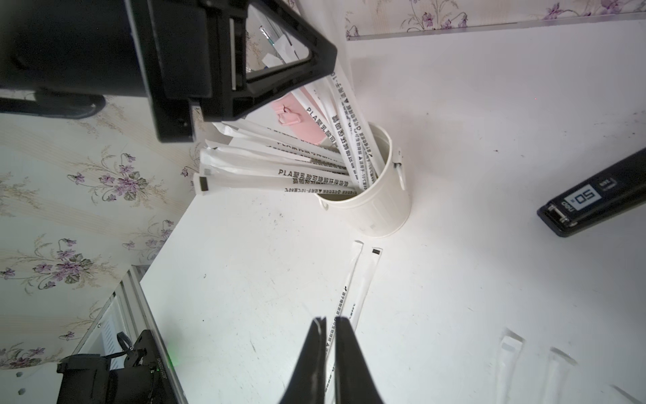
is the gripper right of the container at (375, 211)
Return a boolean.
False

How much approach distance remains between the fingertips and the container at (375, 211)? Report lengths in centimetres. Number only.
15.1

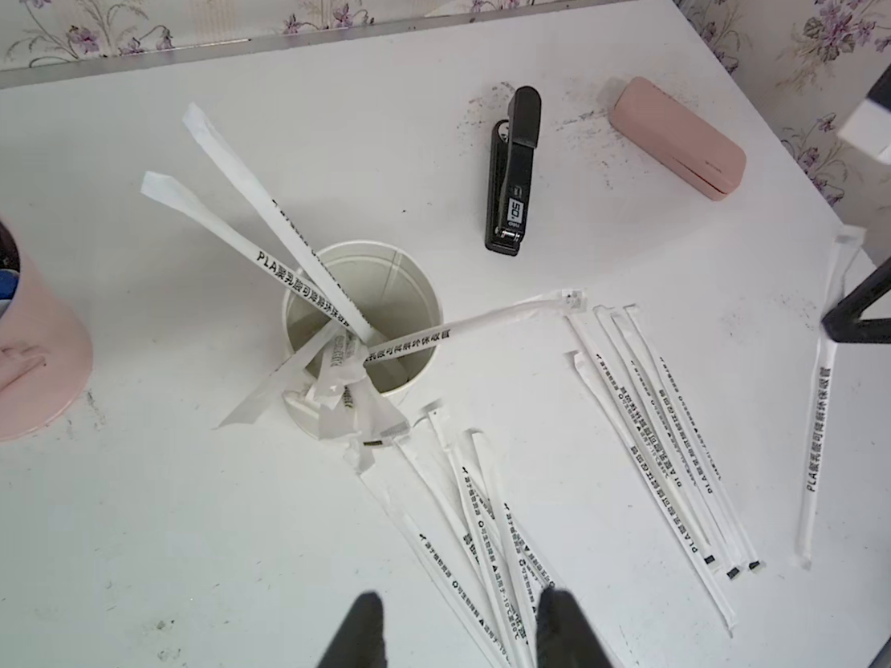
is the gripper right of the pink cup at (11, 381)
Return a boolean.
True

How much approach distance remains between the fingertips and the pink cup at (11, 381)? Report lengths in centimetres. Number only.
17.5

